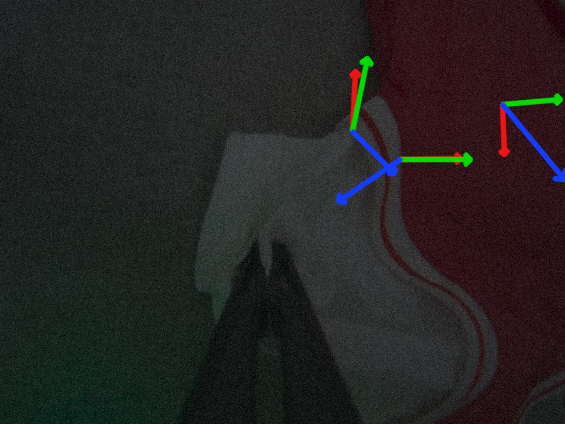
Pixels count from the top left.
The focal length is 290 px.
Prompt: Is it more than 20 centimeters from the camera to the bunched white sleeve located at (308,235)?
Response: No

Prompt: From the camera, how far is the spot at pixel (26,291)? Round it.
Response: 7 centimeters

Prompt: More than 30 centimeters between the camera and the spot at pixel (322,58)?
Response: No

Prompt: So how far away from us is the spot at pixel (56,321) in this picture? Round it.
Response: 7 centimeters

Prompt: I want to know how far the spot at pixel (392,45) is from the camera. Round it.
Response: 13 centimeters

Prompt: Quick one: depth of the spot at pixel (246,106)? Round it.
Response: 10 centimeters

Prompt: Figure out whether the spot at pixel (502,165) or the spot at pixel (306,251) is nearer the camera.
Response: The spot at pixel (306,251)

